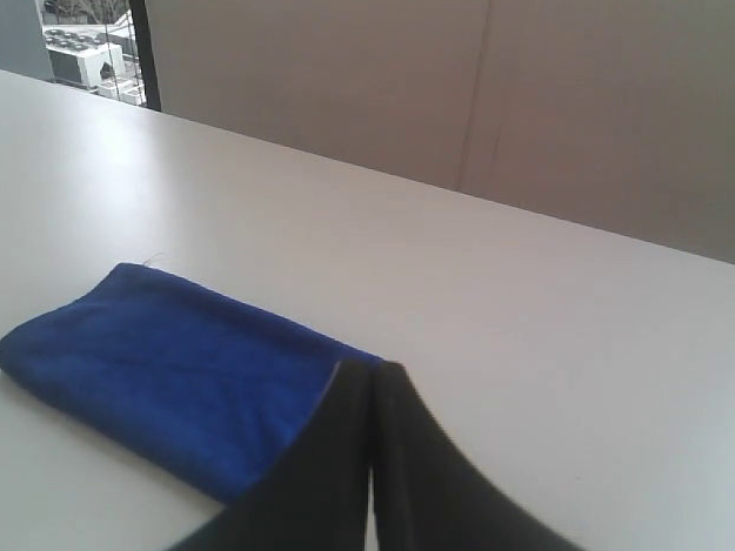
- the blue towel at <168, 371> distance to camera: 49.5 cm
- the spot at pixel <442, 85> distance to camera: 104.4 cm
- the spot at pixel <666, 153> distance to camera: 95.5 cm
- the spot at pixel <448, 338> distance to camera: 55.6 cm
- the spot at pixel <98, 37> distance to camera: 394.6 cm
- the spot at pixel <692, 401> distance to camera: 50.8 cm
